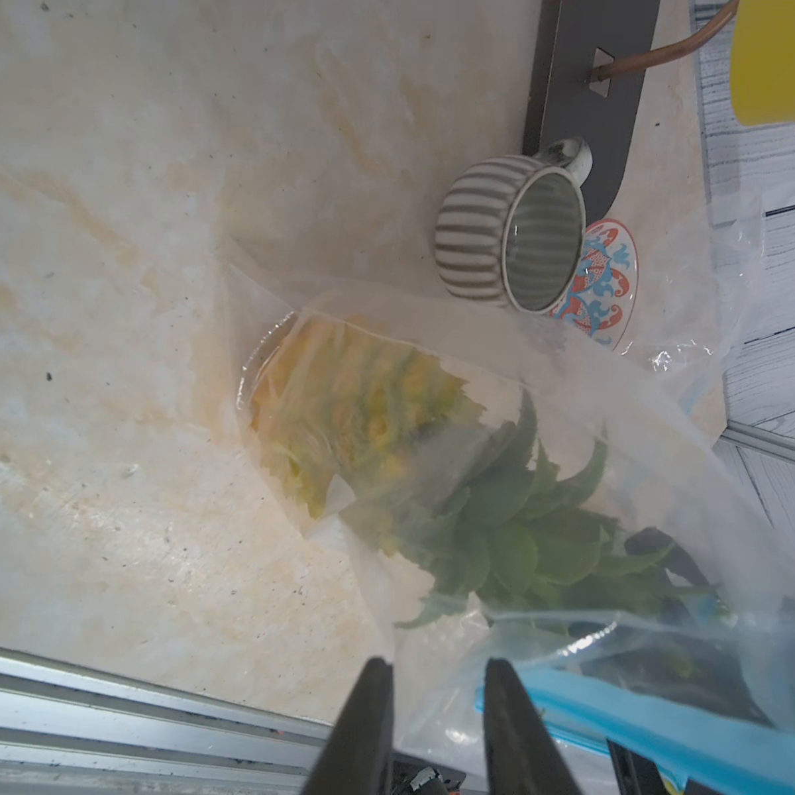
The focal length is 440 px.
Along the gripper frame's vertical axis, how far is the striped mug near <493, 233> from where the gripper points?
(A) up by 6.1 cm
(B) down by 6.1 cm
A

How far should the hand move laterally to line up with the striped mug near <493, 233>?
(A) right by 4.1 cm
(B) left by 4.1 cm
A

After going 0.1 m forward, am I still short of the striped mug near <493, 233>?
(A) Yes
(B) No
A

